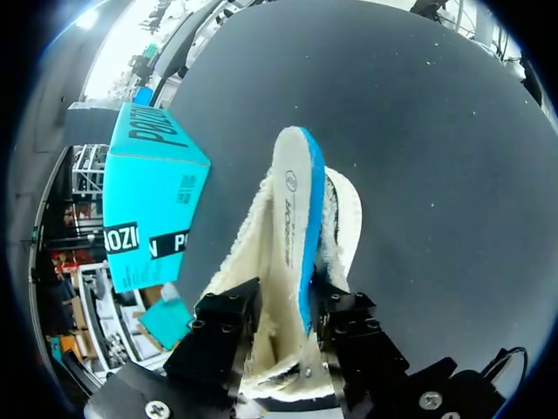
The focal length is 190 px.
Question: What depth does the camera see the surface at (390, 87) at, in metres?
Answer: 0.117 m

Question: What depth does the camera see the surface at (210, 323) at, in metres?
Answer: 0.067 m

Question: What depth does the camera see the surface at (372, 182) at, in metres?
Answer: 0.135 m

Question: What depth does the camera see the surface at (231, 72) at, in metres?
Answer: 0.237 m

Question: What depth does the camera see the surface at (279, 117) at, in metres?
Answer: 0.184 m

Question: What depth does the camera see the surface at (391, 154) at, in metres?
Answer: 0.125 m

